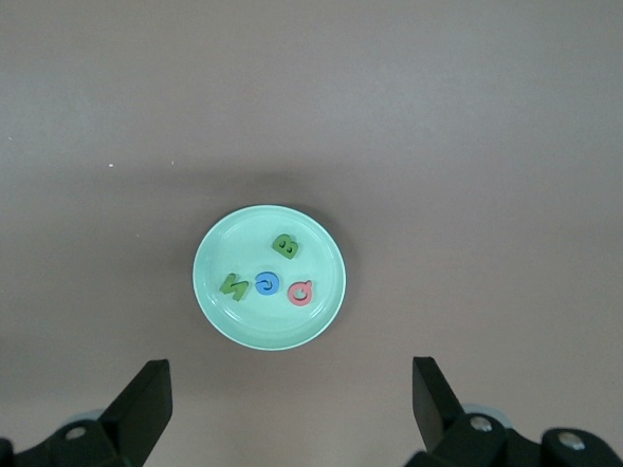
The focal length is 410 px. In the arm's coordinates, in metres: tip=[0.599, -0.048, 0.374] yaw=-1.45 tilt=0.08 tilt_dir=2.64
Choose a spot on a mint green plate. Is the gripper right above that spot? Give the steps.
Mint green plate: at (277, 310)
Where the gripper would land: (320, 209)
Gap right in the picture ~ -0.060 m
Gap up in the picture ~ -0.139 m
Picture right, in the arm's axes = (cos(yaw), sin(yaw)) = (cos(-1.45), sin(-1.45)) = (0.121, -0.993)
Picture up, in the arm's axes = (-sin(yaw), cos(yaw)) = (0.993, 0.121)
Move = gap right * picture right + gap up * picture up = -0.060 * (0.121, -0.993) + (-0.139) * (0.993, 0.121) = (-0.145, 0.043) m
Goal = tip + move = (0.599, -0.048) + (-0.145, 0.043) = (0.454, -0.005) m
Distance to move = sqrt((-0.145)**2 + 0.043**2) = 0.151 m
Lined up (within 0.02 m)? 0.151 >= 0.02, so no
